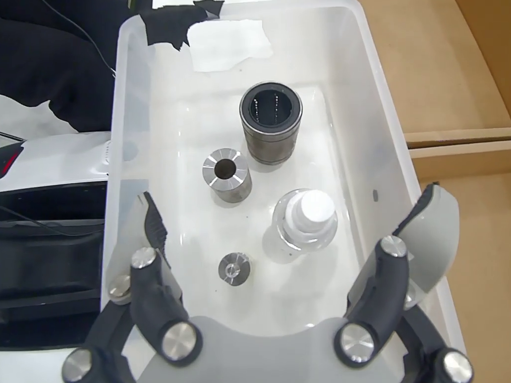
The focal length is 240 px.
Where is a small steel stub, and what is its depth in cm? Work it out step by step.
Location: (234, 267)
Opposite edges: (218, 269), (250, 269)
Span in pixels = 250 - 218 = 32 px
Physical span ~ 2.5 cm
Depth = focal length * physical span / span in pixels = 240 * 2.5 / 32 = 18.8 cm
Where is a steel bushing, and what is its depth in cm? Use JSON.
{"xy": [226, 175], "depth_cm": 20.8}
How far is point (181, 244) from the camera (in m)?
0.23
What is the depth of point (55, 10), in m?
0.43
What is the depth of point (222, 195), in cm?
20.8
